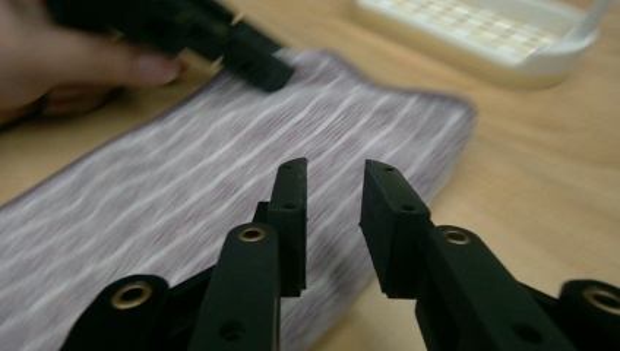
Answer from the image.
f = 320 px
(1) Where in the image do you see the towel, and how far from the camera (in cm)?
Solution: (183,196), 15.7 centimeters
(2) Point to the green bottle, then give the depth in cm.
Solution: I can't answer that: there isn't a green bottle in the photo.
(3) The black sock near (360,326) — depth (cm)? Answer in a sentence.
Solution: I don't see a black sock.
